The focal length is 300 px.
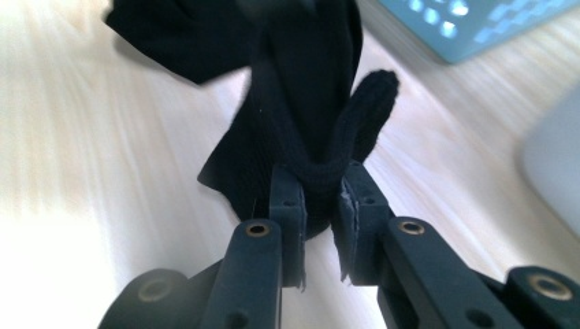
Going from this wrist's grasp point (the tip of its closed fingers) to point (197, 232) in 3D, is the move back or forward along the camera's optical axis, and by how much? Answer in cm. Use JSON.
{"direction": "forward", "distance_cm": 4.7}

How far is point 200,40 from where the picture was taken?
219 mm

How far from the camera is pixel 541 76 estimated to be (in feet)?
0.618

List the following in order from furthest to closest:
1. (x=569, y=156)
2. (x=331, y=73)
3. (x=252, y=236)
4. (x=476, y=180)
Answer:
(x=476, y=180) → (x=569, y=156) → (x=331, y=73) → (x=252, y=236)

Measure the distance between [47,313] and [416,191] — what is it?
0.649ft

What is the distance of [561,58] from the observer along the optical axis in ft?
0.634

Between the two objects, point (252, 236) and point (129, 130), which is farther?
point (129, 130)

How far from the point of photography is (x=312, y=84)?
92 millimetres

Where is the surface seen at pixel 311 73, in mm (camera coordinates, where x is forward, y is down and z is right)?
(91, -28, 7)

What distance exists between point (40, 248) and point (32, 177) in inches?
1.95

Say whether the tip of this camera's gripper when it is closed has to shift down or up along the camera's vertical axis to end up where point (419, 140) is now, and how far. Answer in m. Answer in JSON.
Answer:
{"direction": "up", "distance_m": 0.020}

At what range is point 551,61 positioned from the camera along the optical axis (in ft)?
0.633

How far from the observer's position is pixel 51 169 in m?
0.185

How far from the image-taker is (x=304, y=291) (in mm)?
142

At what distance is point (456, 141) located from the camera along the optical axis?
0.172m

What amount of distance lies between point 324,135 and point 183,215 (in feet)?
0.350

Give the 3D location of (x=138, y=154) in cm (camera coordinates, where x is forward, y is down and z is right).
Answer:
(18.6, -0.6, -9.4)

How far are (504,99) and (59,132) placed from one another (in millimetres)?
288

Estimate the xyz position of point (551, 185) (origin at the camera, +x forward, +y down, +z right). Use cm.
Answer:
(14.5, 1.1, 12.9)

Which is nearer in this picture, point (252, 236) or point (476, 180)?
point (252, 236)

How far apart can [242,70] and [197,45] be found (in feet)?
0.133

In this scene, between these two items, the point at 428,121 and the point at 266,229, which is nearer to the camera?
the point at 266,229

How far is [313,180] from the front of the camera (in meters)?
0.088

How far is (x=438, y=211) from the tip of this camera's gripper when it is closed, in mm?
83

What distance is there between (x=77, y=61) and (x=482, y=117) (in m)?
0.290

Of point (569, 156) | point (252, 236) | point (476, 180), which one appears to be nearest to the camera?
point (252, 236)

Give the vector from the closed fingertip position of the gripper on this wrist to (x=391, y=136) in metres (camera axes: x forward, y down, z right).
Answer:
(0.065, -0.023, 0.052)
